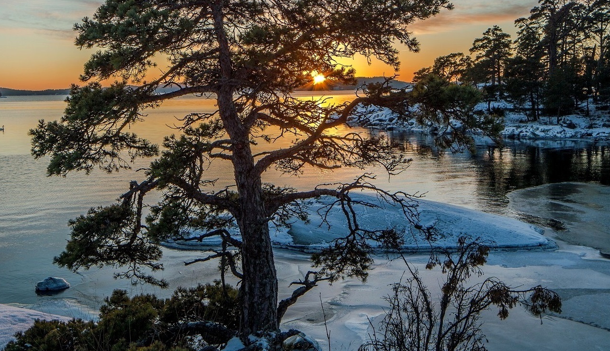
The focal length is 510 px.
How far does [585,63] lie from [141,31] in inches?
3067

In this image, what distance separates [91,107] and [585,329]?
11.9m

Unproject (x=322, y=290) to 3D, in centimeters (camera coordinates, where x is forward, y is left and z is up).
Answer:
(1540, -52, -348)

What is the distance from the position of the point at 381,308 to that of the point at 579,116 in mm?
66894

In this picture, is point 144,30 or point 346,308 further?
point 346,308

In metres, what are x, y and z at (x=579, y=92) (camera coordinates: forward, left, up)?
(66.00, -34.58, 10.55)

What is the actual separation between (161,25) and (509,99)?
78.6 metres

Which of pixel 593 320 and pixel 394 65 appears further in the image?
pixel 593 320

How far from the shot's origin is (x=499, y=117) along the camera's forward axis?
23.8 ft

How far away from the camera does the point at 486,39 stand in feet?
255

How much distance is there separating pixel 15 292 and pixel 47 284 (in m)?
0.91

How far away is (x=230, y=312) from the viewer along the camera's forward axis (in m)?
10.3

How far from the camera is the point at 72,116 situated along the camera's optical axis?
23.7 feet

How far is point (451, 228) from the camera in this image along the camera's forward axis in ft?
66.8

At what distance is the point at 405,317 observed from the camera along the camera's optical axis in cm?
1190

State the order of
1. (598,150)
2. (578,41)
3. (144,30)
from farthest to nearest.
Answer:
(578,41) > (598,150) > (144,30)

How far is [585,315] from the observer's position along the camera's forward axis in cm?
1308

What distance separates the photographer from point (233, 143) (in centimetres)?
840

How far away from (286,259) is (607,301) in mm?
9646

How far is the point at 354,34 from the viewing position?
7951 mm

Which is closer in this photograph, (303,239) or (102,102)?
(102,102)

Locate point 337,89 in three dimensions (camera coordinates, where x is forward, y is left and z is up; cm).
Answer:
(992, -62, 169)

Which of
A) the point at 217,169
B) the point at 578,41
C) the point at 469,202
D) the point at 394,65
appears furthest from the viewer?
the point at 578,41
